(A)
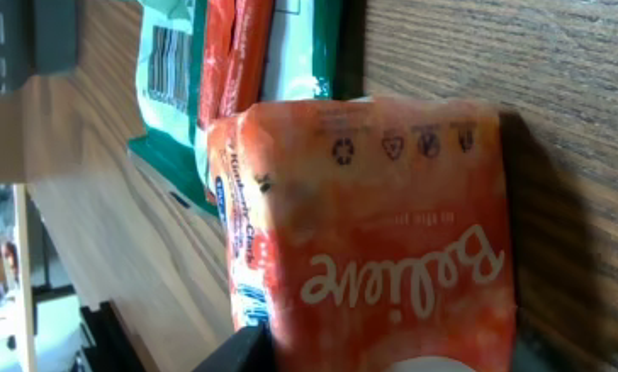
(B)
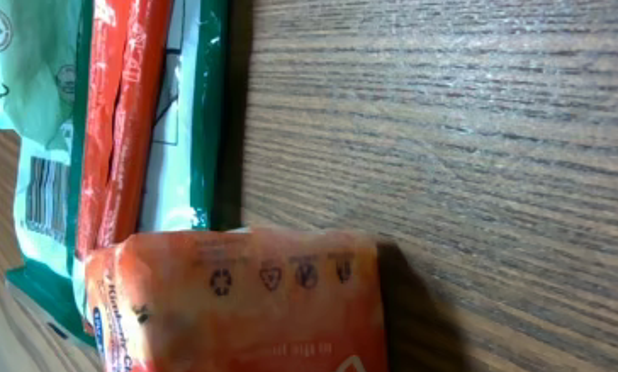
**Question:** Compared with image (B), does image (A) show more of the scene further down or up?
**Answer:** down

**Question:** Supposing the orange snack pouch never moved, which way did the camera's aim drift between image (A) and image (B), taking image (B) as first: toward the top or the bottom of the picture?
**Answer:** the bottom

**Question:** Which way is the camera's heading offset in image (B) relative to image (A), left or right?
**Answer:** right

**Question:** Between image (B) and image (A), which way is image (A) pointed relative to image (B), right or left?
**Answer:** left

